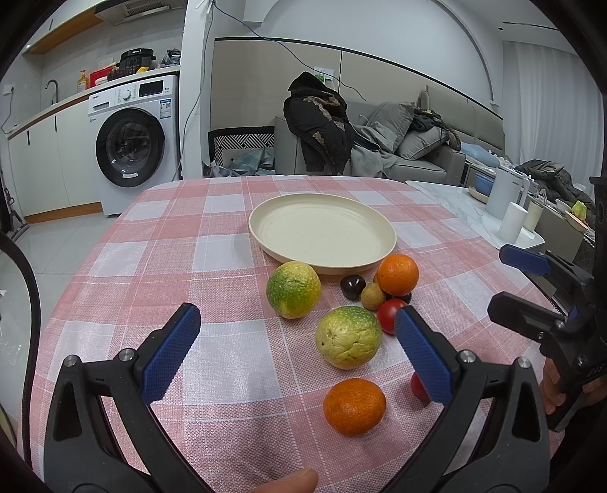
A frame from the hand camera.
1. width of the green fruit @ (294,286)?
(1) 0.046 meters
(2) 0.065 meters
1
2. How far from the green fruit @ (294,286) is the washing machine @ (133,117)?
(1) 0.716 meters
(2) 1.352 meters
2
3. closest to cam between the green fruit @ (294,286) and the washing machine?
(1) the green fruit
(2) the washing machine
1
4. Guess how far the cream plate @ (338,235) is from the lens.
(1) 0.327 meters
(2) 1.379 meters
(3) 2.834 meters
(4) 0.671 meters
1
